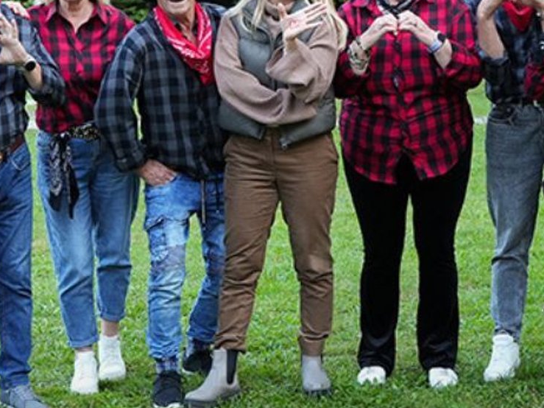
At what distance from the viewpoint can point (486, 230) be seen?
9.57 m

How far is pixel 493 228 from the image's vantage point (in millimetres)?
9615

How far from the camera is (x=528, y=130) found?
5.28 metres

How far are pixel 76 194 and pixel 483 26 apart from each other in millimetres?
1889

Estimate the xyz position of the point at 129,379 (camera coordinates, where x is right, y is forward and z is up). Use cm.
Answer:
(-64, 561, -79)

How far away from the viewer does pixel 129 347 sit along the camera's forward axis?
623 cm

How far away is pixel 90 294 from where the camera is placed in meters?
5.51

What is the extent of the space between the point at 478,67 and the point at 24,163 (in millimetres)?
1916

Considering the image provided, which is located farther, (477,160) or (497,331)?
(477,160)

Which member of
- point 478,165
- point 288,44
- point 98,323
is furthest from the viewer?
point 478,165

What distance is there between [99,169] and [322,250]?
1.04 m

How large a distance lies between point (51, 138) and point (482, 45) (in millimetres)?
1895

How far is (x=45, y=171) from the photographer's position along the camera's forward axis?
17.8 ft

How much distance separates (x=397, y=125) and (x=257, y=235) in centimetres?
74

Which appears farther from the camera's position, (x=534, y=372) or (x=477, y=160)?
(x=477, y=160)

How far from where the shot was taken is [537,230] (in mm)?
9449

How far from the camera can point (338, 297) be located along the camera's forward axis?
24.2 ft

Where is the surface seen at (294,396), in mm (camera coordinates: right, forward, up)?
(95, 5226, -807)

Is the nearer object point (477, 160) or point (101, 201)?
point (101, 201)

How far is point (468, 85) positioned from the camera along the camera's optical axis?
5.06 meters

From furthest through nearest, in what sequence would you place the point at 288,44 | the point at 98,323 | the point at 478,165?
the point at 478,165
the point at 98,323
the point at 288,44

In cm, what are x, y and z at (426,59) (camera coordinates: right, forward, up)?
(64, 505, 60)

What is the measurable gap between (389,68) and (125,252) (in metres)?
1.46
